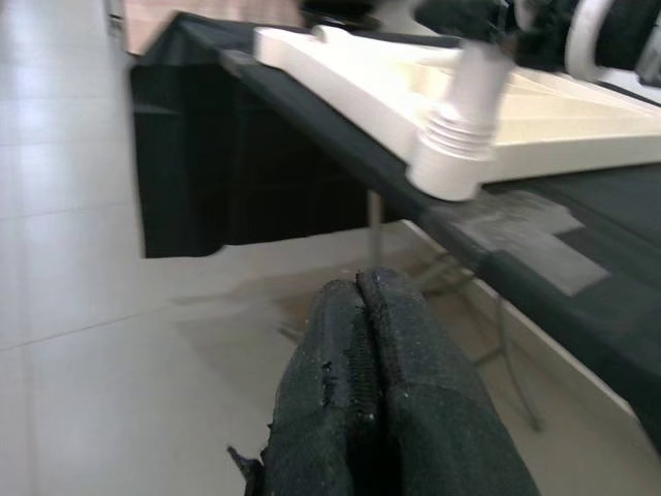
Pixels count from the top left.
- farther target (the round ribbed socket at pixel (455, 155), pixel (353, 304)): round ribbed socket at pixel (455, 155)
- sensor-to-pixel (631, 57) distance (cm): 23
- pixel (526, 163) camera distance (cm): 39
